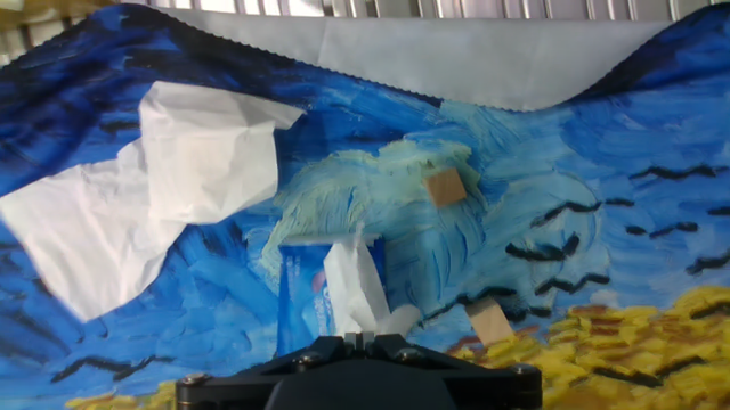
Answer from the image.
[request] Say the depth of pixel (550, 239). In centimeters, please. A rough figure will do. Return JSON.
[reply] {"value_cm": 49}
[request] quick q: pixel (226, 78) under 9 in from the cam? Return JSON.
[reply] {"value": false}
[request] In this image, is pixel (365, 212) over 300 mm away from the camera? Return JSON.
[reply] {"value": true}
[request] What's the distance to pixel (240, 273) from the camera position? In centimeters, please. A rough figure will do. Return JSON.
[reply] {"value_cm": 49}
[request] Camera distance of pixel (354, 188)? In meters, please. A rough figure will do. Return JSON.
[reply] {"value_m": 0.48}
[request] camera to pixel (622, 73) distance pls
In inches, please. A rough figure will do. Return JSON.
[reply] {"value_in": 18}
